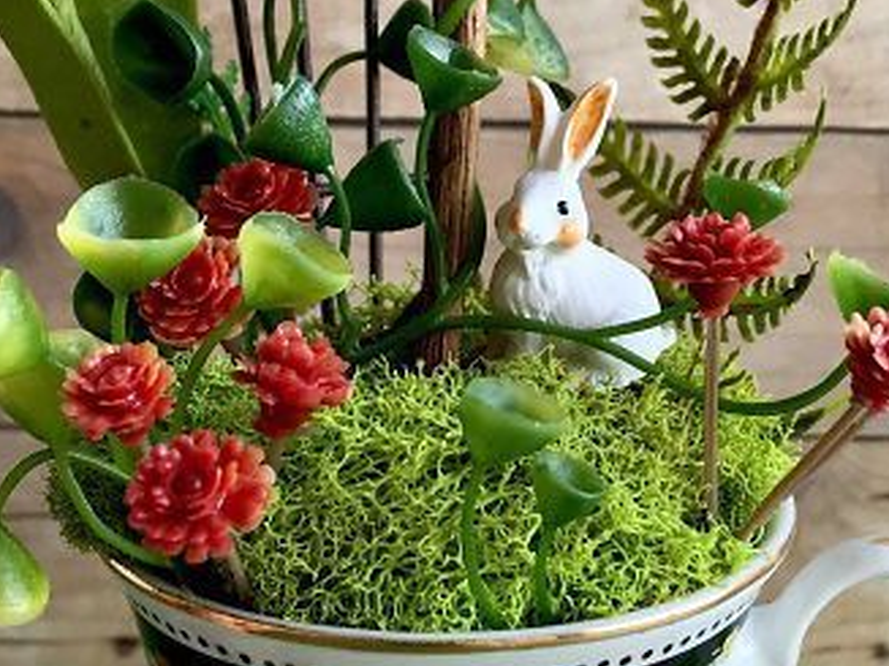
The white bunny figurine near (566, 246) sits 41.0 centimetres from the camera.
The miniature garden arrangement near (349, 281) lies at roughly 38.7 centimetres from the camera.
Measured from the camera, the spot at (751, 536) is 40.4 centimetres away.
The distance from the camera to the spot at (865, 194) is 54.3 centimetres.
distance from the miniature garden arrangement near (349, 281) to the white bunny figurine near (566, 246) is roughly 3.5 centimetres
